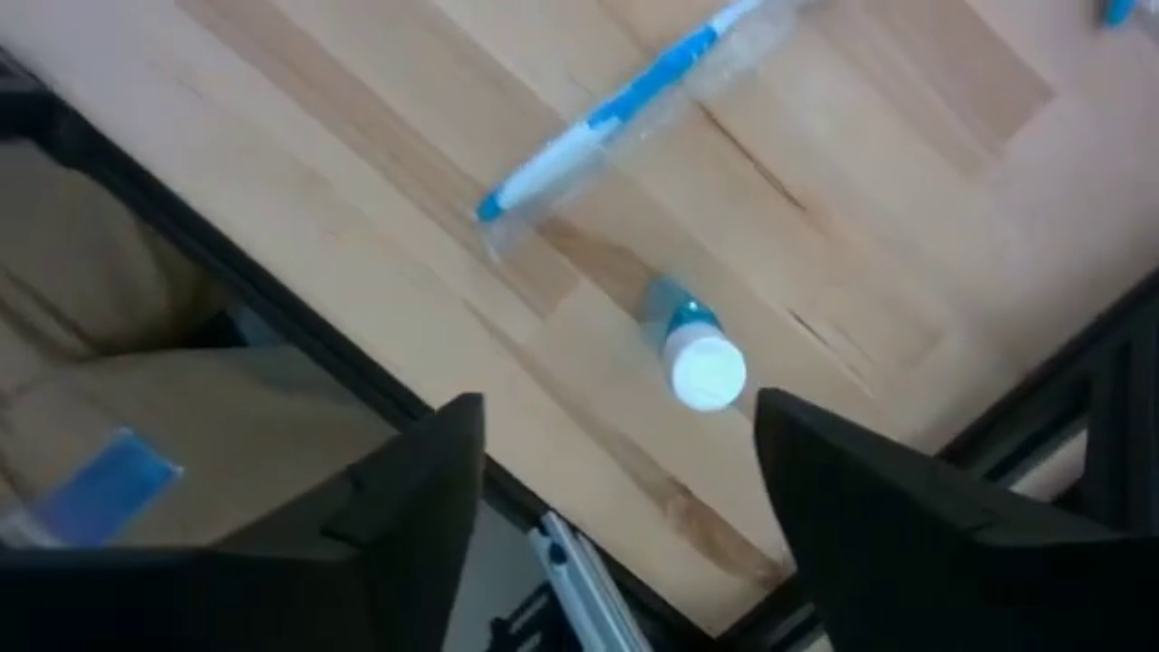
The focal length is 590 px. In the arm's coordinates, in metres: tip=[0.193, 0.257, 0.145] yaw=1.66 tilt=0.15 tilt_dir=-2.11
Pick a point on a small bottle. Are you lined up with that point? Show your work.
Small bottle: pixel (694, 355)
Going straight down, the gripper lands at: (646, 266)
Gap right in the picture ≈ 0.016 m
Gap up in the picture ≈ -0.009 m
Picture right, in the arm's axes = (cos(yaw), sin(yaw)) = (cos(1.66), sin(1.66)) = (-0.089, 0.996)
Picture up, in the arm's axes = (-sin(yaw), cos(yaw)) = (-0.996, -0.089)
Move = gap right · picture right + gap up · picture up = 0.016 · (-0.089, 0.996) + (-0.009) · (-0.996, -0.089) = (0.008, 0.017) m
Goal = tip + move = (0.193, 0.257) + (0.008, 0.017) = (0.201, 0.274) m
Length of the move = √(0.008² + 0.017²) = 0.019 m
Lined up (within 0.02 m)? 0.019 < 0.02, so yes
